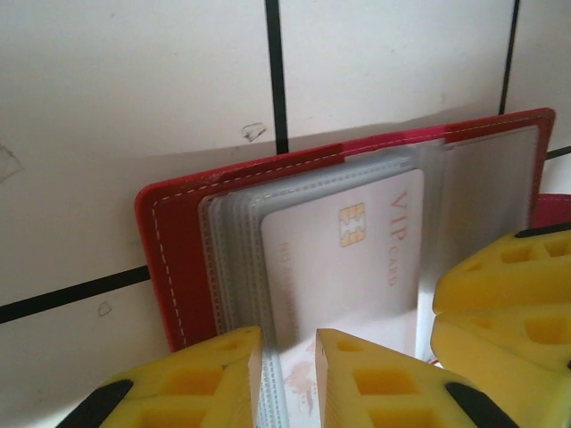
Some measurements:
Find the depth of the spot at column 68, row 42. Its depth is about 3 inches.
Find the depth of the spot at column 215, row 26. Its depth is about 3 inches.
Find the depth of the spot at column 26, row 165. Its depth is about 3 inches.
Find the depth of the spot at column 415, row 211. Its depth is about 4 inches.
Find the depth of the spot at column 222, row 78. Its depth is about 3 inches.
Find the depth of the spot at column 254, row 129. Its depth is about 4 inches.
